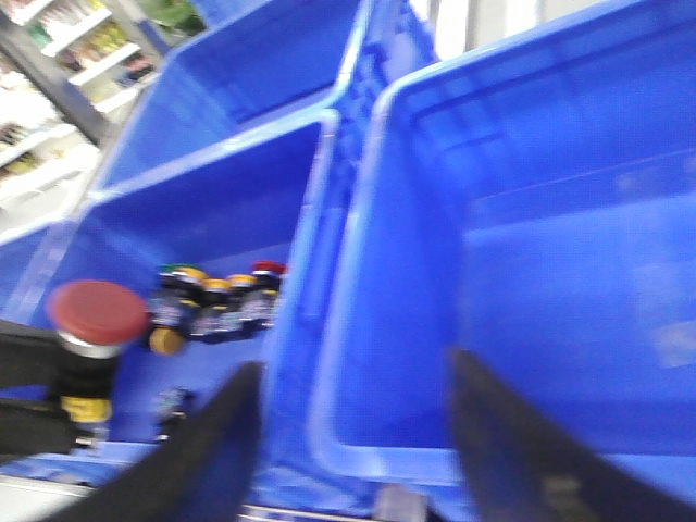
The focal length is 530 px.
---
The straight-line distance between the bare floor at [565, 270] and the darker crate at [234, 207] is 15.0 inches.
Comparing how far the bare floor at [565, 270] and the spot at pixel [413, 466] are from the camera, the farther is the bare floor at [565, 270].
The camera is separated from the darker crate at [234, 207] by 25.1 inches.
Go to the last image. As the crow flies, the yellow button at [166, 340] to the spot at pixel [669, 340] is 20.0 inches.
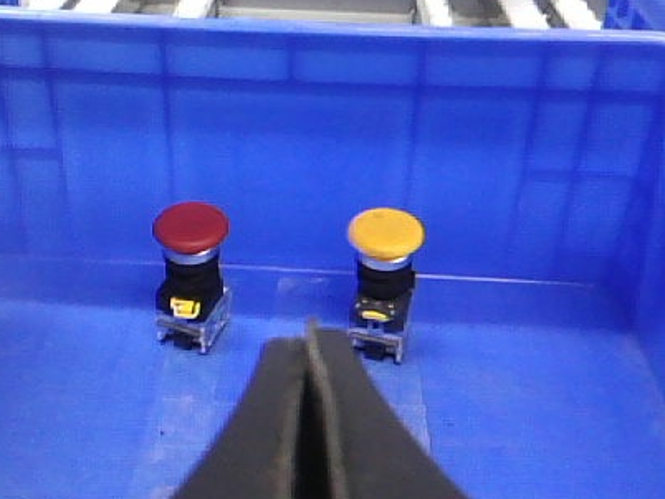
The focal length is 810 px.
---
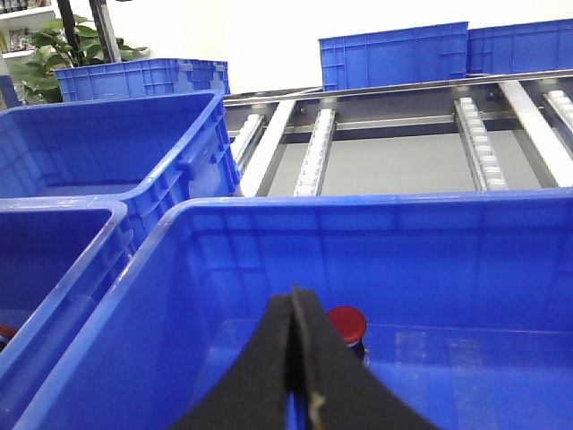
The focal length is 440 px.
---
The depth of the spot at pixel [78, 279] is 13.7 inches.
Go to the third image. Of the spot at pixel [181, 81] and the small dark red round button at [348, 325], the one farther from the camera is the spot at pixel [181, 81].
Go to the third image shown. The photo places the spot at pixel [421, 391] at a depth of 15.3 inches.
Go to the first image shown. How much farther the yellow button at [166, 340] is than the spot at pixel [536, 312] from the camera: 7.6 inches.
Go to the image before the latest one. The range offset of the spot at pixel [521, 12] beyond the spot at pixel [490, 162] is 16.5 inches.
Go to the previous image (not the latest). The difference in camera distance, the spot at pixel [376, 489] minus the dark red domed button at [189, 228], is -12.8 inches.
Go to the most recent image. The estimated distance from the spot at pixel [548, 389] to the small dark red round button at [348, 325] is 6.9 inches.
